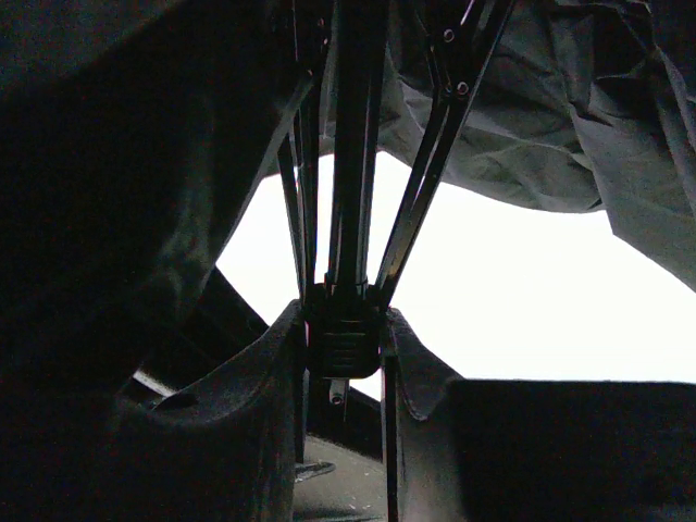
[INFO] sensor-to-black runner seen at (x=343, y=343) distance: 0.127 metres
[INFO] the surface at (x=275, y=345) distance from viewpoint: 0.107 metres
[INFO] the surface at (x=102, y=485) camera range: 0.037 metres
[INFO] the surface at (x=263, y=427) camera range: 0.073 metres
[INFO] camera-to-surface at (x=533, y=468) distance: 0.030 metres
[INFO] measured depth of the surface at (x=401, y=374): 0.088 metres
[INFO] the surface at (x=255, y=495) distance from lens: 0.068 metres
